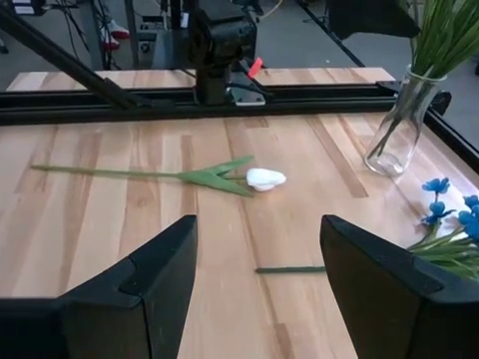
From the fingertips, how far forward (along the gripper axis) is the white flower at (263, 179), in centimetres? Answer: 27.7 centimetres forward.
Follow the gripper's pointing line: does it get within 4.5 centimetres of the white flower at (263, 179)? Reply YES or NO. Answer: NO
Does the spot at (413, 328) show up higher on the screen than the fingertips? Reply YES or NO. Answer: NO.
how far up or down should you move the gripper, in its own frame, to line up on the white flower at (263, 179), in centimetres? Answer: 8.8 centimetres down.
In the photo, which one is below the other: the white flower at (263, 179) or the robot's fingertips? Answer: The robot's fingertips.
